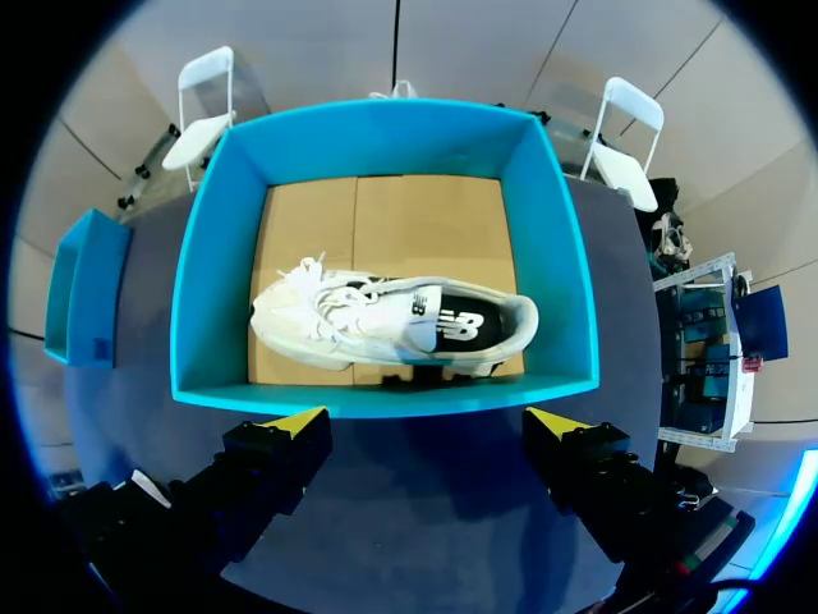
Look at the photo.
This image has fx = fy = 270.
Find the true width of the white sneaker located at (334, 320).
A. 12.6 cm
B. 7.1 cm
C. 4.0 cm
B. 7.1 cm
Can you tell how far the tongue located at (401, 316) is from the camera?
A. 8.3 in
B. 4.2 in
A. 8.3 in
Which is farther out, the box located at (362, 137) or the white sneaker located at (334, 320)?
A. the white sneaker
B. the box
B. the box
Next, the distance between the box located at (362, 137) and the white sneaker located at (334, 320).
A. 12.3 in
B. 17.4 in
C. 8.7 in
C. 8.7 in
